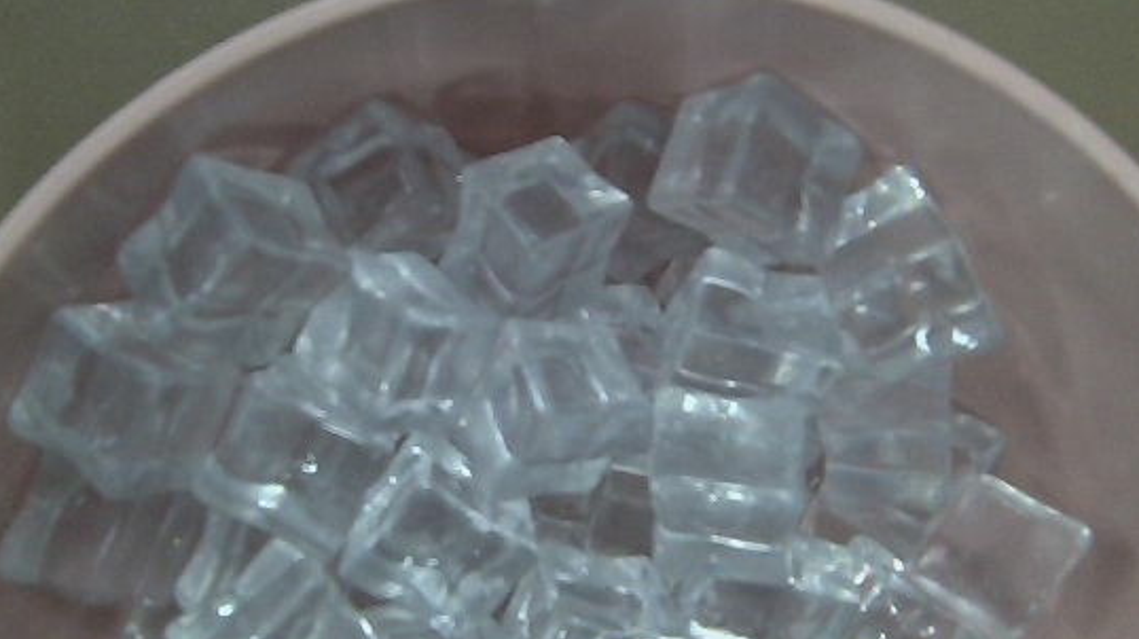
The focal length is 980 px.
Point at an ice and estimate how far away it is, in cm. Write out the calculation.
Position in the image: (236, 257)
Edges: (171, 340), (295, 181)
Size in the image = √((295 - 171)² + (340 - 181)²) = 202 px
Physical size ≈ 3.0 cm
Distance = focal length · physical size / size in the image = 980 · 3.0 / 202 = 14.6 cm
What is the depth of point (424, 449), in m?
0.156
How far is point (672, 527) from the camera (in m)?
0.162
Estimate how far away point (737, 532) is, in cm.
16.2
